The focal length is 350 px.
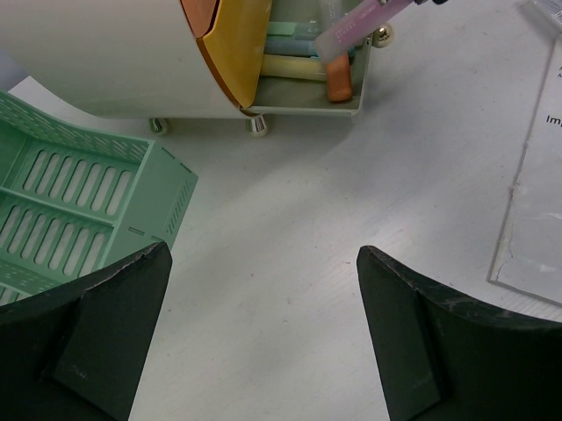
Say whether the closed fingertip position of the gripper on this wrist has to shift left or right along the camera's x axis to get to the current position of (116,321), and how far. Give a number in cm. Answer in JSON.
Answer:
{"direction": "left", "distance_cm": 4.2}

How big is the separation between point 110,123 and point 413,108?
0.372 meters

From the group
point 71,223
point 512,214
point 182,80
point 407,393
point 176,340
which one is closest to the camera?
point 407,393

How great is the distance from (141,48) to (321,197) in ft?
0.674

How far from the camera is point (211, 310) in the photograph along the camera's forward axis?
0.344 meters

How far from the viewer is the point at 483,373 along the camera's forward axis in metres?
0.060

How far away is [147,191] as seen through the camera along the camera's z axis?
0.316m

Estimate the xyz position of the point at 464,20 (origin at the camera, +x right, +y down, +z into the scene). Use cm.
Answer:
(20.6, -20.9, 36.8)

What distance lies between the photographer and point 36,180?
0.445m

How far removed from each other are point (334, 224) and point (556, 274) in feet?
0.609

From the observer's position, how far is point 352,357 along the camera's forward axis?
0.300 meters

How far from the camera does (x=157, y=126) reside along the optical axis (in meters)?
0.405

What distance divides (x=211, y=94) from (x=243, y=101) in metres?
0.028

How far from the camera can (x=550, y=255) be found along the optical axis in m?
0.282

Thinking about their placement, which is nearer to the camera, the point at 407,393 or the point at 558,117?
the point at 407,393

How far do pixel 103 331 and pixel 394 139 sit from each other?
1.062 feet

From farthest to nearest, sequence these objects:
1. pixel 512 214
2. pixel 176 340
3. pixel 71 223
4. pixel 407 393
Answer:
pixel 71 223 > pixel 176 340 > pixel 512 214 > pixel 407 393

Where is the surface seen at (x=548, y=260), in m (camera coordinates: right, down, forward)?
(0.226, 0.039, 0.281)

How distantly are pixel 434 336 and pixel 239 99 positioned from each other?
23.7 centimetres

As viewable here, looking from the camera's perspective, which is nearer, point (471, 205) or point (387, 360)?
point (387, 360)

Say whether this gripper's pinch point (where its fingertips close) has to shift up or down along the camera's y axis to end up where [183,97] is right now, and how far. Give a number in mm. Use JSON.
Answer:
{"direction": "up", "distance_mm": 109}

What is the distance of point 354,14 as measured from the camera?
0.899 feet

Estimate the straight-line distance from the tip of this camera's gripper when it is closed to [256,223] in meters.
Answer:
0.210

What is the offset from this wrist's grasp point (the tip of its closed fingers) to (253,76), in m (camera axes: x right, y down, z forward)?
(-0.012, -0.130, 0.135)

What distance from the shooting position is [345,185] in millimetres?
348

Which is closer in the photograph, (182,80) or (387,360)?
(387,360)

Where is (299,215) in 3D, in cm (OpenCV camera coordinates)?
(2.5, 0.1, 35.0)
